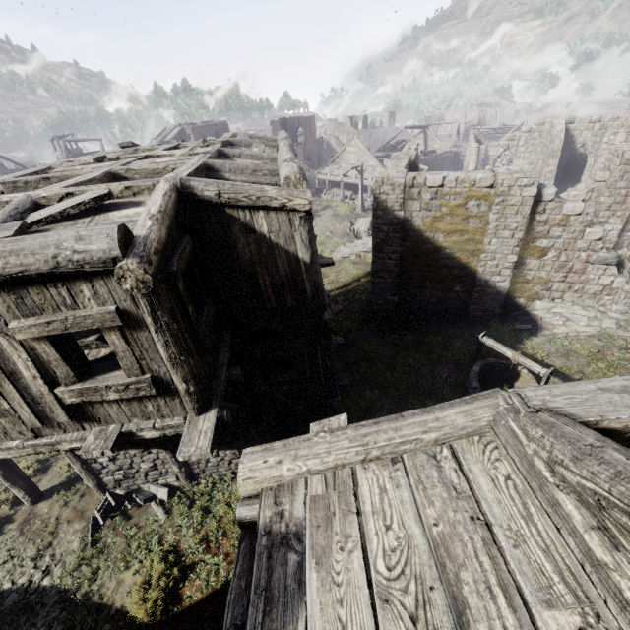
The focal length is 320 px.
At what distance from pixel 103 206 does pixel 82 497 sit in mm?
9364

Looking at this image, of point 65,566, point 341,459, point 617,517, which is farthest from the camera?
point 65,566

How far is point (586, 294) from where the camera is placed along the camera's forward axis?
13.3 metres

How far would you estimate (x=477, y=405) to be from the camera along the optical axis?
2662mm

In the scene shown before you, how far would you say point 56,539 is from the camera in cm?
859

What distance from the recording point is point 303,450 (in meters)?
2.81

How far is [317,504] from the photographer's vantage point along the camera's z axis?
2529mm

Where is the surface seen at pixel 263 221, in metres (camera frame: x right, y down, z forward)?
(-0.98, -1.76, 5.97)

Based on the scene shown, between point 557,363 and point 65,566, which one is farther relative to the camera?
point 557,363

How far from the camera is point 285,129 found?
58781 millimetres

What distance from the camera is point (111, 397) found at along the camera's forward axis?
466 cm

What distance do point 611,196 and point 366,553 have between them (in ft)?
65.8

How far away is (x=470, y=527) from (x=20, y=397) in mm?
5848

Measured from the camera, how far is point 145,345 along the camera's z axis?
14.3ft

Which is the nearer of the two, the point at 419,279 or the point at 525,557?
the point at 525,557

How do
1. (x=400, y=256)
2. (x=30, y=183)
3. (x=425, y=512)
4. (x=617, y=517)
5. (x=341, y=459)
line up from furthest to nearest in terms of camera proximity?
1. (x=400, y=256)
2. (x=30, y=183)
3. (x=341, y=459)
4. (x=425, y=512)
5. (x=617, y=517)

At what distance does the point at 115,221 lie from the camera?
4738 mm

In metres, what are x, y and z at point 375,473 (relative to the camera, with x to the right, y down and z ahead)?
(0.50, 1.32, 2.61)

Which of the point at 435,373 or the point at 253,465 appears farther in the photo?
the point at 435,373

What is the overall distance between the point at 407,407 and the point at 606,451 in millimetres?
10040

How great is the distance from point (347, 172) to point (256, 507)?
39.7 meters

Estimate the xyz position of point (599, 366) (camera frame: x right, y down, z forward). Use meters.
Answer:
(9.79, 1.78, 10.82)

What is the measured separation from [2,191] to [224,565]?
33.1 ft
